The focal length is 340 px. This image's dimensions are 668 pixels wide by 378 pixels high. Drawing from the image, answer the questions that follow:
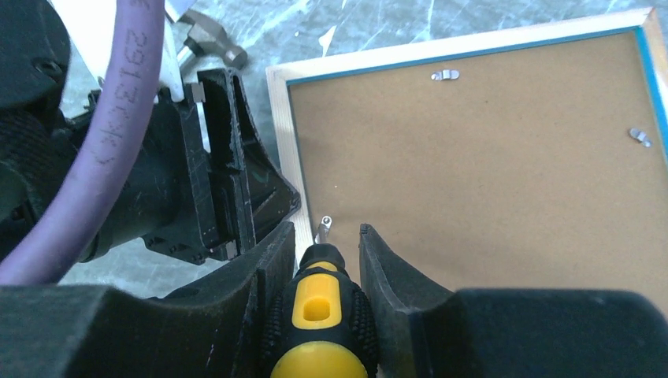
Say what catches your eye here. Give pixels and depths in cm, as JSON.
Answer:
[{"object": "yellow-and-black screwdriver", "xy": [319, 302], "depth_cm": 8.9}]

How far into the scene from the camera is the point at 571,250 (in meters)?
0.278

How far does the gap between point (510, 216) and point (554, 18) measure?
187 mm

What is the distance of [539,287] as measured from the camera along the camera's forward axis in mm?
275

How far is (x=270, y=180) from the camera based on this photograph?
221 millimetres

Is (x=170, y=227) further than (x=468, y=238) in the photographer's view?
No

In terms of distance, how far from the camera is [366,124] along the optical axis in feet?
0.924

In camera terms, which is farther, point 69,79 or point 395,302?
point 69,79

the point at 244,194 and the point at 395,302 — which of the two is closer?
the point at 395,302

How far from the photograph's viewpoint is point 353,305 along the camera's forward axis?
90 mm

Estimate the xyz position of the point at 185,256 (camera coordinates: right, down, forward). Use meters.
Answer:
(-0.085, 0.038, 0.188)

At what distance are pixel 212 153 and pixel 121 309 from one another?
15.2 cm

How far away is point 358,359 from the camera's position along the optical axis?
0.254 ft

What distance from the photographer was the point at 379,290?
0.256 feet

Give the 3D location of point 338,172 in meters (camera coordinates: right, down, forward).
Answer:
(-0.002, -0.013, 0.277)

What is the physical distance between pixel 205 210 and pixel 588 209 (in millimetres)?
295

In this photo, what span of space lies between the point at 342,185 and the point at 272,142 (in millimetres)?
70

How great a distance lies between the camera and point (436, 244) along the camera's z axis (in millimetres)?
275
